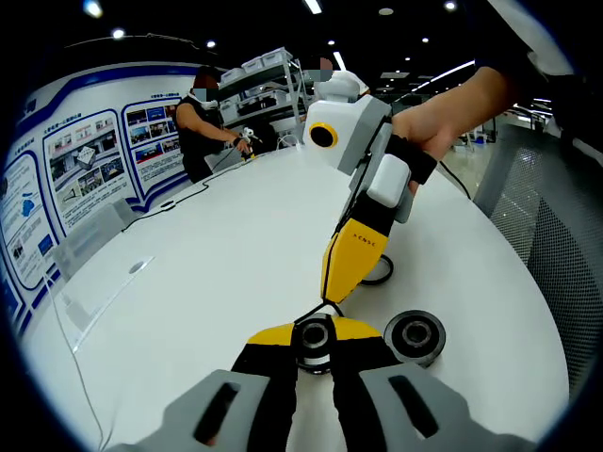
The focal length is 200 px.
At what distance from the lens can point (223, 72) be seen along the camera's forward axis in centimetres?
234.9

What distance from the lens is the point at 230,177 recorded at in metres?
0.844

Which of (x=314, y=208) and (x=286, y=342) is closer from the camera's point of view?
(x=286, y=342)

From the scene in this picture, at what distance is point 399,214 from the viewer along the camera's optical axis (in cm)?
13.0

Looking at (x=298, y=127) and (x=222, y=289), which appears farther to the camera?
(x=298, y=127)

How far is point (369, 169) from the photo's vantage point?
12.3 centimetres

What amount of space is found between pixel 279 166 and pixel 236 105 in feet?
6.472

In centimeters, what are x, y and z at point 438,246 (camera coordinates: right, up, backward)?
(14.3, -1.7, -18.6)

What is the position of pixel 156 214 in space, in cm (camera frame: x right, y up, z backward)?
(-60.3, 6.7, -62.8)

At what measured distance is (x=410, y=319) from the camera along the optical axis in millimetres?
107

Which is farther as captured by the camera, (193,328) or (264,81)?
(264,81)

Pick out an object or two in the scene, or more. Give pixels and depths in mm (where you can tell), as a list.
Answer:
- metal wheel (314, 334): 114 mm
- person (203, 119)

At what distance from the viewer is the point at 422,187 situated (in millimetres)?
330

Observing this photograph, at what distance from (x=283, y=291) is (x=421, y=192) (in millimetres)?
290

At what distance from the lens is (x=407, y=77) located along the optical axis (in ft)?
14.743

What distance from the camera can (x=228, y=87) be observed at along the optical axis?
6.101 feet

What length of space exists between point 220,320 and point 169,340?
0.208 feet

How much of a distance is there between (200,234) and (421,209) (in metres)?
0.384
